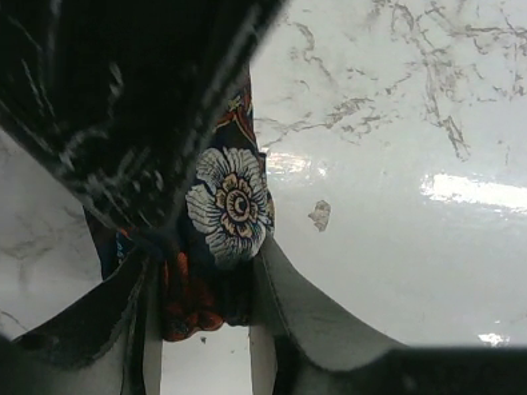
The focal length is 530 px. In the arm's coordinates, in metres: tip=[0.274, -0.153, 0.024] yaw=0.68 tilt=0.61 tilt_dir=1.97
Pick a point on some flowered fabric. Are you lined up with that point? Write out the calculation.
Flowered fabric: at (214, 240)
Going straight down, the gripper lands at: (208, 240)
Error right in the picture ≈ -0.004 m
Error up in the picture ≈ 0.014 m
Picture right, in the arm's axes = (cos(yaw), sin(yaw)) = (cos(0.68), sin(0.68)) = (0.778, 0.629)
Picture up, in the arm's axes = (-sin(yaw), cos(yaw)) = (-0.629, 0.778)
Move = error right · picture right + error up · picture up = -0.004 · (0.778, 0.629) + 0.014 · (-0.629, 0.778) = (-0.012, 0.008) m
New position = tip + move = (0.274, -0.153) + (-0.012, 0.008) = (0.262, -0.145) m
Length of the move = √((-0.012)² + 0.008²) = 0.014 m
Lined up (within 0.02 m)? 0.014 < 0.02, so yes
